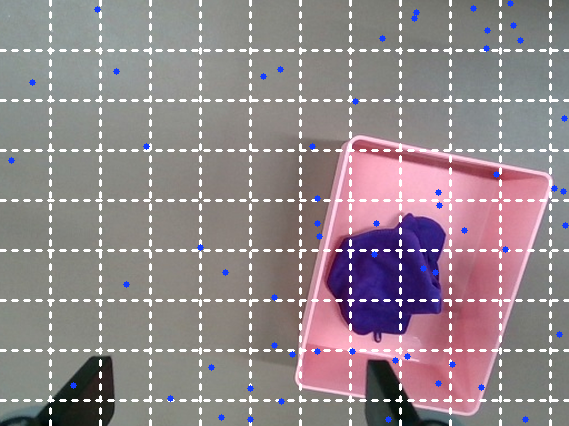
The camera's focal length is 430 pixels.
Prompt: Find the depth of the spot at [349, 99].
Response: Approximately 22.4 inches

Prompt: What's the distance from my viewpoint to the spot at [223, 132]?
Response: Approximately 22.6 inches

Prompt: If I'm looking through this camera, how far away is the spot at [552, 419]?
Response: Approximately 26.5 inches

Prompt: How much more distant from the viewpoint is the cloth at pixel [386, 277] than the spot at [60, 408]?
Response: Approximately 18.3 inches

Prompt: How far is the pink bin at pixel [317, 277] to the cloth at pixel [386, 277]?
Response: Approximately 4.4 inches

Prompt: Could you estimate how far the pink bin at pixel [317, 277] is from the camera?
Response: Approximately 20.7 inches

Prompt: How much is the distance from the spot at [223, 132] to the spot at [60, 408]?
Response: Approximately 19.2 inches

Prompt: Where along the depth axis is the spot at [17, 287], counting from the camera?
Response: Approximately 24.1 inches

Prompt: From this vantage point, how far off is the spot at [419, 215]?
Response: Approximately 23.7 inches

